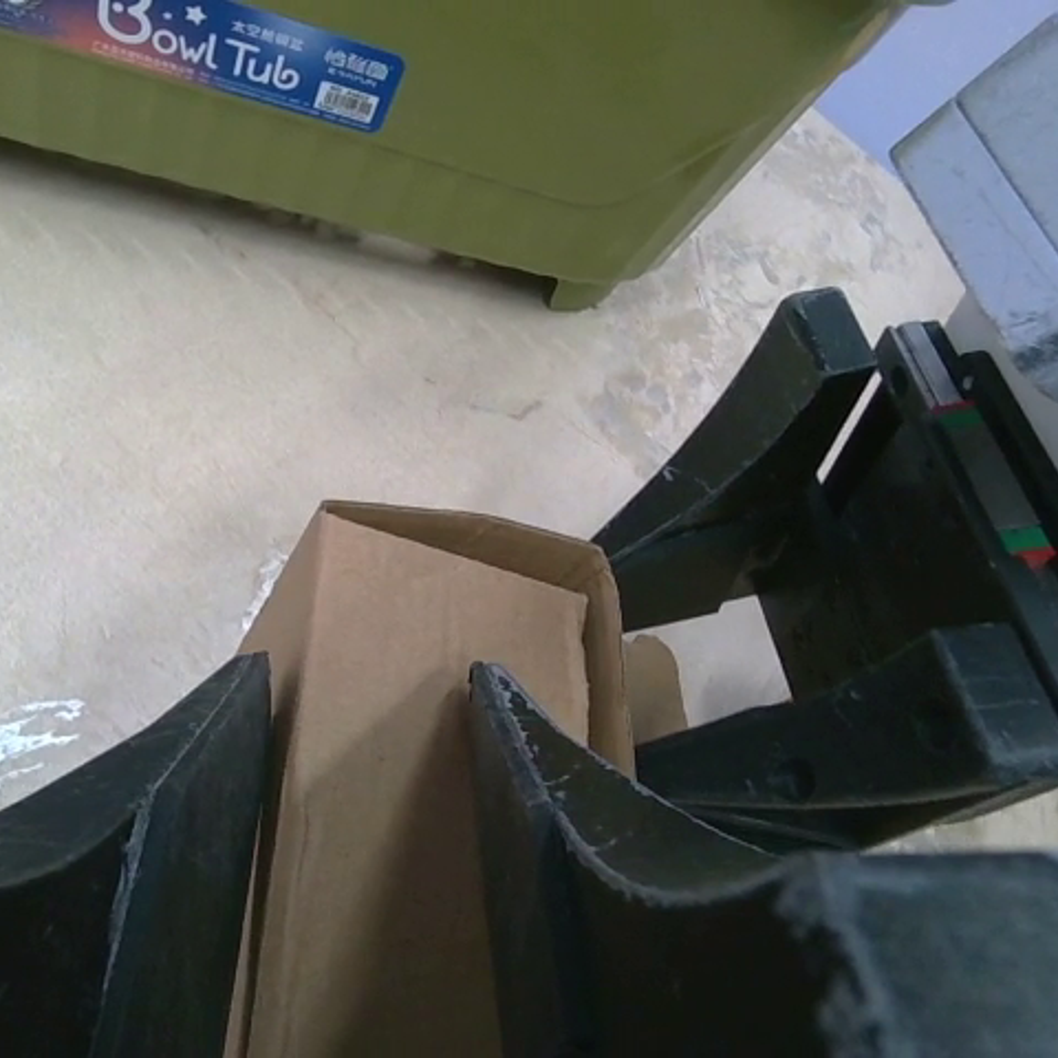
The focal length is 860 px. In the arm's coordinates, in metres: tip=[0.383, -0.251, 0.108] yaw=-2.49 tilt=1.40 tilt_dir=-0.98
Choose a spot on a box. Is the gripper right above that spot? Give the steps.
Box: pixel (364, 959)
Where the gripper would land: (367, 678)
Gap right in the picture ~ -0.001 m
Gap up in the picture ~ -0.044 m
Picture right, in the arm's axes = (cos(yaw), sin(yaw)) = (cos(-2.49), sin(-2.49)) = (-0.795, -0.606)
Picture up, in the arm's axes = (-sin(yaw), cos(yaw)) = (0.606, -0.795)
Move = gap right * picture right + gap up * picture up = -0.001 * (-0.795, -0.606) + (-0.044) * (0.606, -0.795) = (-0.026, 0.036) m
Goal = tip + move = (0.383, -0.251) + (-0.026, 0.036) = (0.357, -0.215) m
Distance to move = sqrt((-0.026)**2 + 0.036**2) = 0.044 m
Lined up (within 0.02 m)? 0.044 >= 0.02, so no
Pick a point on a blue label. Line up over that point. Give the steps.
Blue label: pixel (236, 49)
Where the gripper would land: (367, 678)
Gap right in the picture ~ -0.042 m
Gap up in the picture ~ 0.189 m
Picture right, in the arm's axes = (cos(yaw), sin(yaw)) = (cos(-2.49), sin(-2.49)) = (-0.795, -0.606)
Picture up, in the arm's axes = (-sin(yaw), cos(yaw)) = (0.606, -0.795)
Move = gap right * picture right + gap up * picture up = -0.042 * (-0.795, -0.606) + 0.189 * (0.606, -0.795) = (0.148, -0.125) m
Goal = tip + move = (0.383, -0.251) + (0.148, -0.125) = (0.531, -0.376) m
Distance to move = sqrt(0.148**2 + (-0.125)**2) = 0.194 m
Lined up before moving (within 0.02 m)? 0.194 >= 0.02, so no
